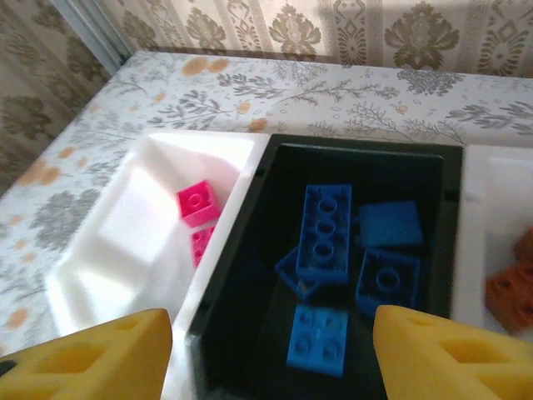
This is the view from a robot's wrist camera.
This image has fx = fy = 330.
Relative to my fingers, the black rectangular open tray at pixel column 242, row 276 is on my left.
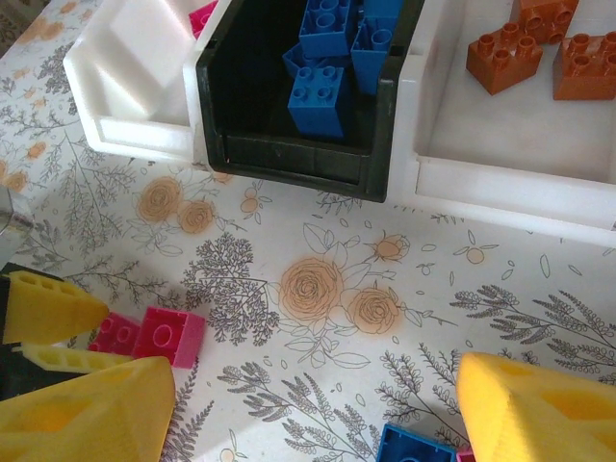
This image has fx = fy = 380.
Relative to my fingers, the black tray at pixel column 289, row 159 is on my left.
